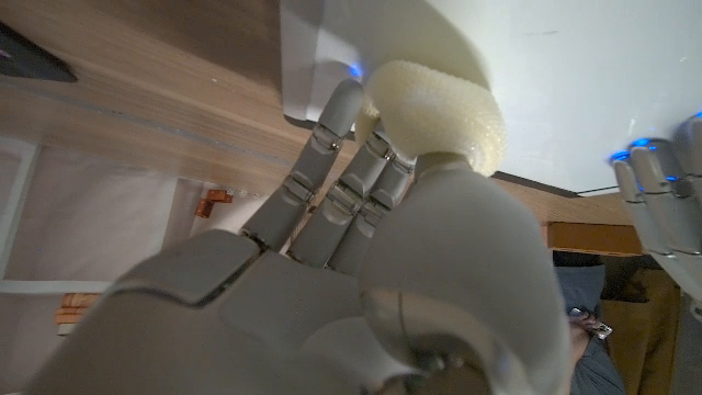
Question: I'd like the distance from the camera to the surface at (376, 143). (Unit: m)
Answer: 0.110 metres

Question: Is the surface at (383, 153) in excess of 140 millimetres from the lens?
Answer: No

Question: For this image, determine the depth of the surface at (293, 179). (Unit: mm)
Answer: 96 millimetres

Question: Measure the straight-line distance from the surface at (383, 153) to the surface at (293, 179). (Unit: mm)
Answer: 41 millimetres

